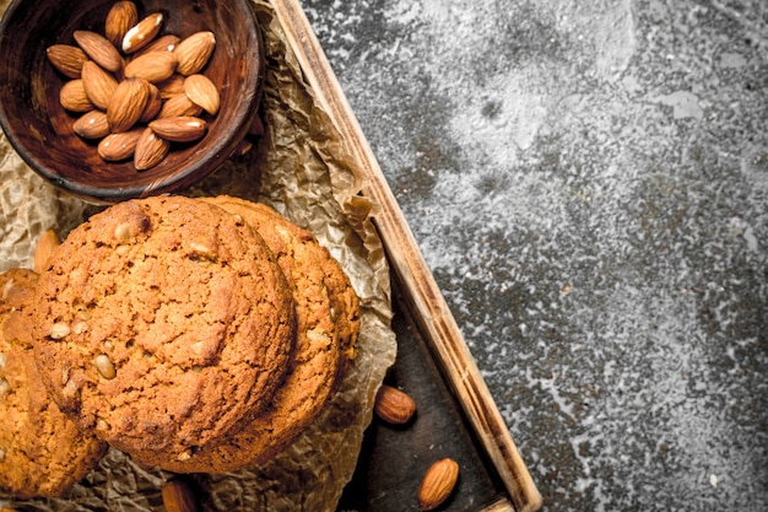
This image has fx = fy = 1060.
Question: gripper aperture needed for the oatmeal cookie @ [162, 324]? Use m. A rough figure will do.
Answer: 0.09 m.

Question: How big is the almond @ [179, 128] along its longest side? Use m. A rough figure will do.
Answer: 0.02 m.

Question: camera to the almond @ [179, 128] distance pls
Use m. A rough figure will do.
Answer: 0.42 m.

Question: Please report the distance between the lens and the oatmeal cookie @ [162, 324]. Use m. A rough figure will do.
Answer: 0.37 m.

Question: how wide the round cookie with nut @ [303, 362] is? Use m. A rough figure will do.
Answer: 0.09 m.

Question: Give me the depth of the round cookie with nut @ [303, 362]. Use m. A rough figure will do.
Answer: 0.38 m.

